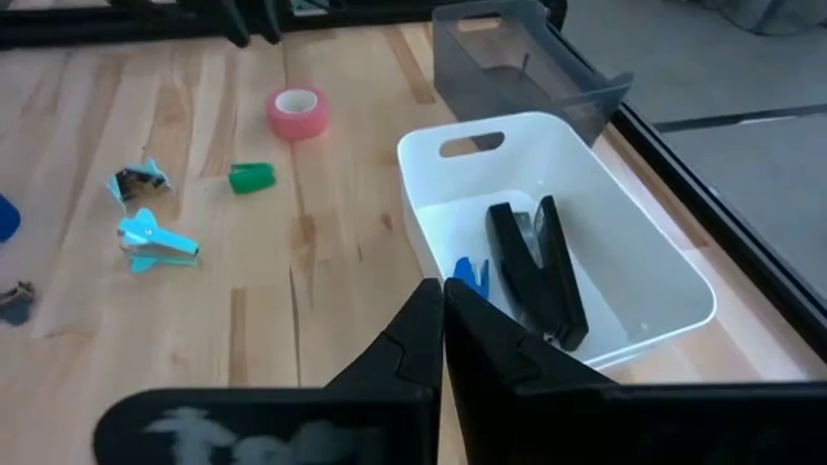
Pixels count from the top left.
- width of the pink tape roll at (297, 103): 59 millimeters.
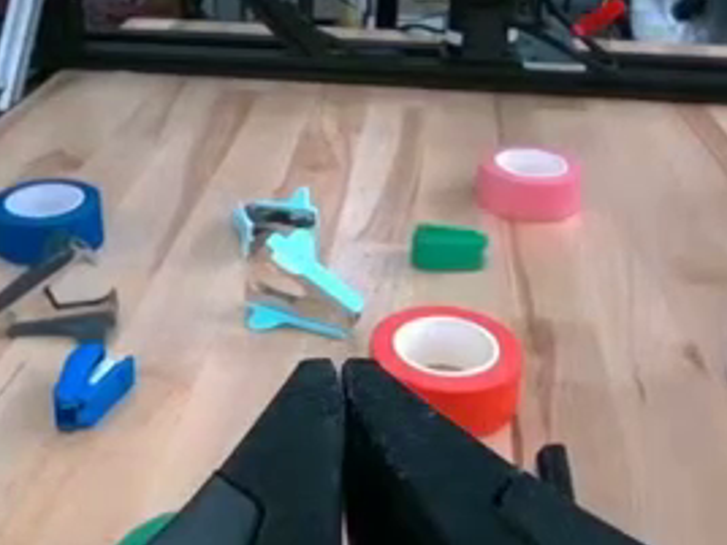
- width of the pink tape at (527, 180): 57 millimeters.
